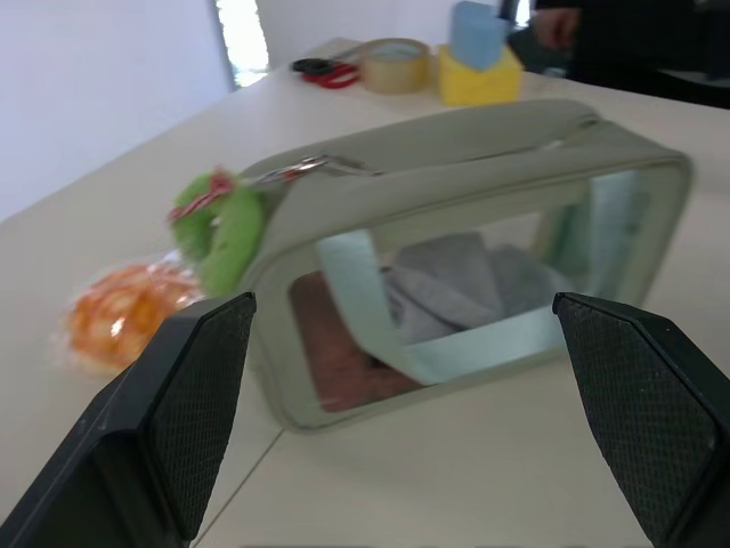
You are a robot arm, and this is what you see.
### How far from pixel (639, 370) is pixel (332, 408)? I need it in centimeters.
23.0 cm

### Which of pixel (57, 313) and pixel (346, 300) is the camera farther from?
pixel (57, 313)

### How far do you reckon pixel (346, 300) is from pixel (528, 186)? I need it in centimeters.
10.7 cm

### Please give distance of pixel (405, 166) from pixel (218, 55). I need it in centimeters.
84.6 cm

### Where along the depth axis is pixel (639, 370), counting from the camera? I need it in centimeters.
7.3 cm

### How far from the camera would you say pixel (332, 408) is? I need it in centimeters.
28.3 cm

